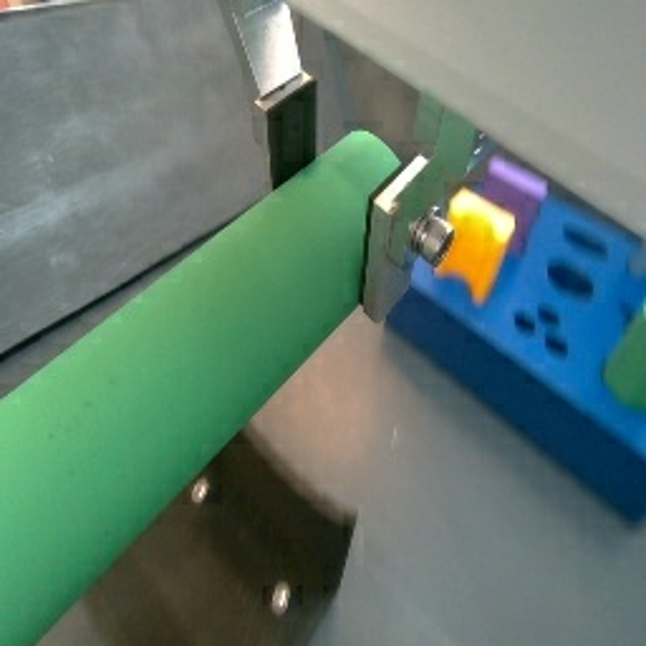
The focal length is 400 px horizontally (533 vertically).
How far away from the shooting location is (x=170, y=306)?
11.2 centimetres

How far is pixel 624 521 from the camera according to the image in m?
0.291

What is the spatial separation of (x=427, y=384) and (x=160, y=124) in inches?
13.38

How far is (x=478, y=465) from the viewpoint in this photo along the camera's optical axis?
308 mm

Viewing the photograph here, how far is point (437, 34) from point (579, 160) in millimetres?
29

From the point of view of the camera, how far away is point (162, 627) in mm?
215

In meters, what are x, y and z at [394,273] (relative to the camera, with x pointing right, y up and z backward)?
(0.026, 0.012, -0.131)

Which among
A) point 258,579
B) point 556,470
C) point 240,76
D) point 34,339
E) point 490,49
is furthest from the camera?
point 240,76

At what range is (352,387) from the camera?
0.342m

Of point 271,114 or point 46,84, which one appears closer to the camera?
point 271,114

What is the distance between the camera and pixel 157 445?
0.338ft

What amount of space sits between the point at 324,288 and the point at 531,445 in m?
0.273

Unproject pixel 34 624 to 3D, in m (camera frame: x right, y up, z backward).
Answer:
(-0.067, -0.054, -0.093)

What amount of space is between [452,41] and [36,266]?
0.383 m

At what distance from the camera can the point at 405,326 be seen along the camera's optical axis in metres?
0.372

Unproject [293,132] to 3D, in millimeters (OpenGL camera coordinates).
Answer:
(-8, 51, -141)

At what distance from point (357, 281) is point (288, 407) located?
20.0cm

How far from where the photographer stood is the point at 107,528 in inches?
3.88

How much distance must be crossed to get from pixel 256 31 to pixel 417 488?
252 millimetres

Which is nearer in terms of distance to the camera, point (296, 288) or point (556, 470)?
point (296, 288)

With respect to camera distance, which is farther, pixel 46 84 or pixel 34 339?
pixel 46 84

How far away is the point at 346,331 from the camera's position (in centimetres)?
37.9

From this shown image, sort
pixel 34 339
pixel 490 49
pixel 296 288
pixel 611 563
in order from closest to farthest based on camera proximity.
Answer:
pixel 490 49, pixel 296 288, pixel 611 563, pixel 34 339
